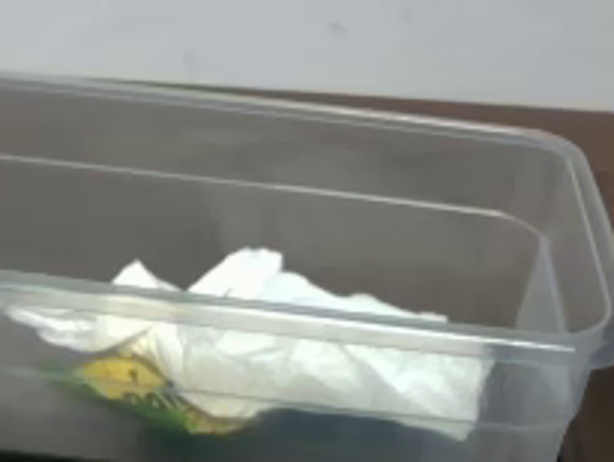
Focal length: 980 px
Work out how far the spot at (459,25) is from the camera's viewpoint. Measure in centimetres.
The camera is separated from the spot at (459,25) by 60.0 cm.

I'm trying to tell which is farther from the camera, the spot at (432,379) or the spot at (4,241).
Comparing the spot at (4,241) and the spot at (432,379), the more distant object is the spot at (4,241).

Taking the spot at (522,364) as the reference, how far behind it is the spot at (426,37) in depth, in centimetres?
The spot at (426,37) sits deeper in the scene than the spot at (522,364), by 35.7 cm.

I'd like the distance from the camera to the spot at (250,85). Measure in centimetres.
The distance between the lens and the spot at (250,85) is 61.9 cm.

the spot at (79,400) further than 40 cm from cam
No

